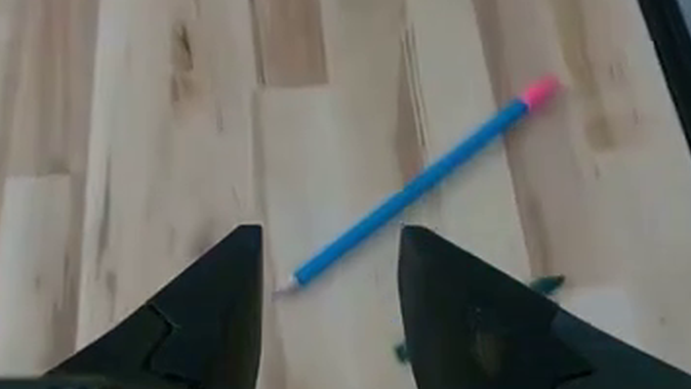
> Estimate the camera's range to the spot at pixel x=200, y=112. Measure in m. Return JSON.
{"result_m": 0.341}
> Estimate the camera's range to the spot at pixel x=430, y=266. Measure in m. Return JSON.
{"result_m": 0.090}
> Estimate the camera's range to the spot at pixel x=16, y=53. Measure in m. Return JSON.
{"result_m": 0.349}
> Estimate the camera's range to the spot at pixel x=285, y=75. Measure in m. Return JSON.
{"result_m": 0.351}
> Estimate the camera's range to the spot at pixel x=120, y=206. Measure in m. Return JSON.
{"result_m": 0.321}
